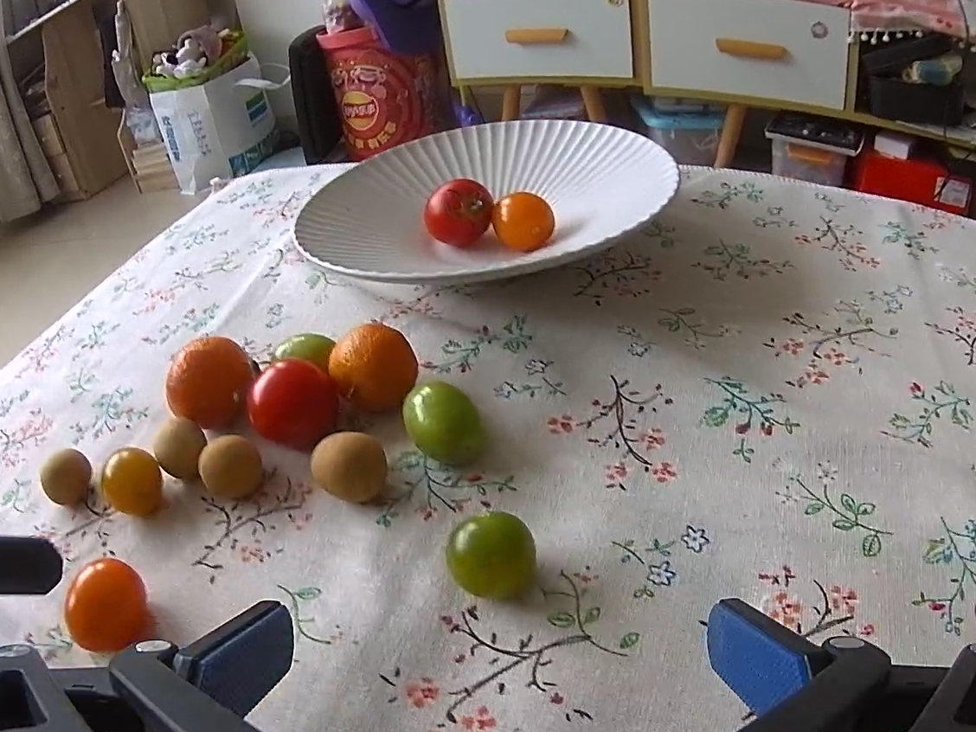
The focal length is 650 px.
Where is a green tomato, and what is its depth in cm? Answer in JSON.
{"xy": [488, 549], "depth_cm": 18.8}
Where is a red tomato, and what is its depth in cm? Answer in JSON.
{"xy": [291, 404], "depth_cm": 23.9}
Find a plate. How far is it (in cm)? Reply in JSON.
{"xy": [603, 182], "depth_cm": 33.8}
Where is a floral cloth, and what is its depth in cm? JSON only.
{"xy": [916, 432], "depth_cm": 21.9}
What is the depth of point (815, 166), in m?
1.004
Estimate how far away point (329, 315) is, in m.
0.323
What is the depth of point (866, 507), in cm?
19.8
